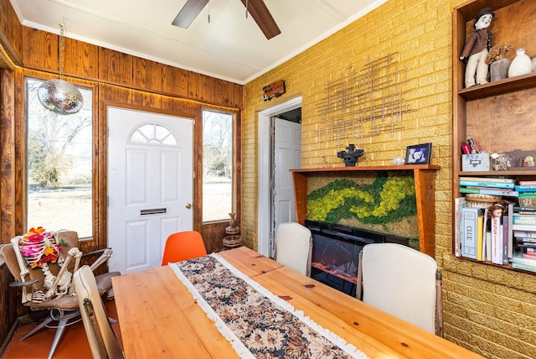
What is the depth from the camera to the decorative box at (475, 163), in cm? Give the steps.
Edge pixels: (461, 162), (490, 162)
Actual span parallel to the image plane ≈ 17.6 cm
Apparent span = 490 − 461 = 29 px
Focal length ≈ 230 px
Depth = focal length × actual span ÷ apparent span = 230 × 17.6 ÷ 29 = 139.6 cm
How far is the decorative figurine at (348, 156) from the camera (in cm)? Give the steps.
Edge pixels: (344, 165), (363, 149)
Actual span parallel to the image plane ≈ 21.0 cm
Apparent span = √((363 − 344)² + (165 − 149)²) = 25 px
Depth = focal length × actual span ÷ apparent span = 230 × 21.0 ÷ 25 = 193.2 cm
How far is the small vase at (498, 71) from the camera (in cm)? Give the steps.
Edge pixels: (500, 59), (500, 80)
Actual span parallel to the image plane ≈ 12.3 cm
Apparent span = 80 − 59 = 21 px
Depth = focal length × actual span ÷ apparent span = 230 × 12.3 ÷ 21 = 134.7 cm
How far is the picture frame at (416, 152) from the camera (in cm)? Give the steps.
Edge pixels: (405, 153), (431, 153)
Actual span parallel to the image plane ≈ 17.6 cm
Apparent span = 431 − 405 = 26 px
Depth = focal length × actual span ÷ apparent span = 230 × 17.6 ÷ 26 = 155.7 cm
